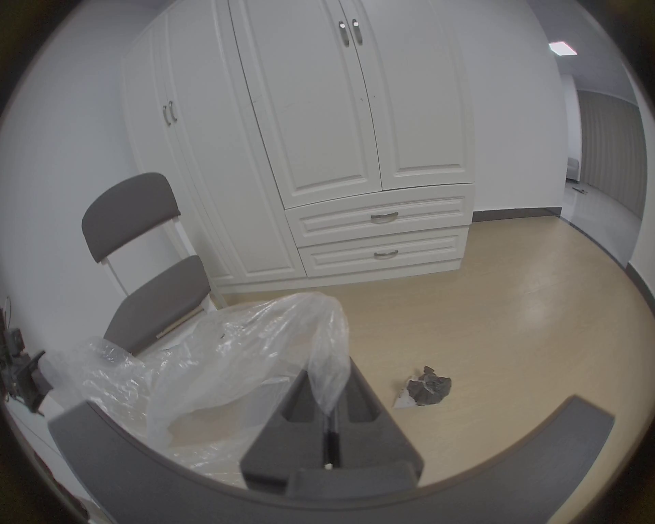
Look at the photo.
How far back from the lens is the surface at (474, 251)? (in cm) 88
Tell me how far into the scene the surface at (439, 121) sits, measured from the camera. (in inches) 18
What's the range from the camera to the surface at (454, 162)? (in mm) 523
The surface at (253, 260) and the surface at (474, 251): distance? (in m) 1.27
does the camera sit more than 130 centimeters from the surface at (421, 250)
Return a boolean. False
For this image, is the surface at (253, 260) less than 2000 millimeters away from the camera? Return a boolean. True
